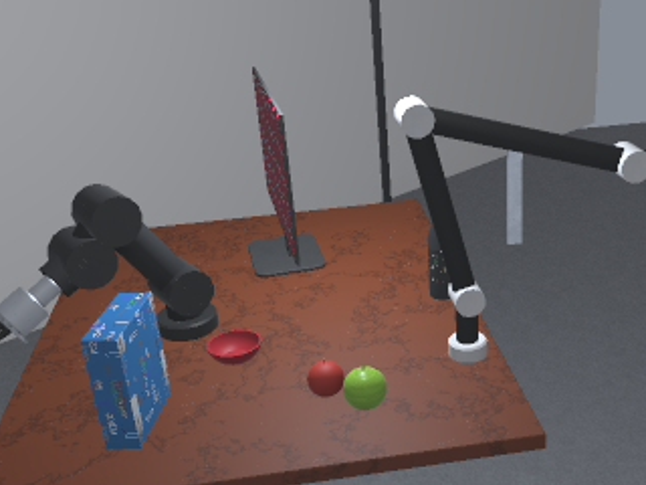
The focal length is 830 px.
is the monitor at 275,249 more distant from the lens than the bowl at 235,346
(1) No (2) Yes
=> 2
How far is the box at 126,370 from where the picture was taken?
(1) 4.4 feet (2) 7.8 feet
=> 1
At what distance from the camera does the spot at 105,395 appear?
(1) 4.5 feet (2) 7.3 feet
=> 1
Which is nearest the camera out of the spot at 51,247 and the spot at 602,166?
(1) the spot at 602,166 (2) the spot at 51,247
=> 1
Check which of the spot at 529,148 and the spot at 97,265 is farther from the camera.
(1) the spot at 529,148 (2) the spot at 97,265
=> 2
